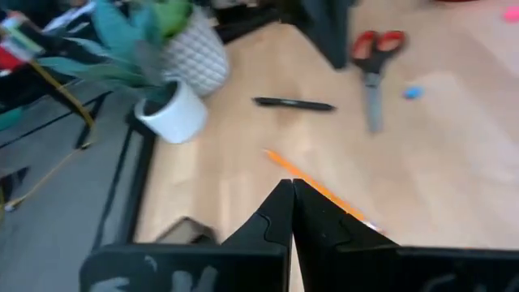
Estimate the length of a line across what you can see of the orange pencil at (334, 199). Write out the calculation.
Real size ≈ 18.0 cm
Opposite edges: (265, 150), (380, 231)
Size in pixels = √((380 - 265)² + (231 - 150)²) = 141 px
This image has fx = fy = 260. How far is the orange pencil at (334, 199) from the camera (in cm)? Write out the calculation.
Depth = focal length × real size / size in pixels = 260 × 18.0 / 141 = 33.2 cm
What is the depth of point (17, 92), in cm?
349.7
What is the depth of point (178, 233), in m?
0.31
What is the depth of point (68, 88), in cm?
347.9
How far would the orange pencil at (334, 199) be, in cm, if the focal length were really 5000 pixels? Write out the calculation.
Depth = focal length × real size / size in pixels = 5000 × 18.0 / 141 = 638.3 cm
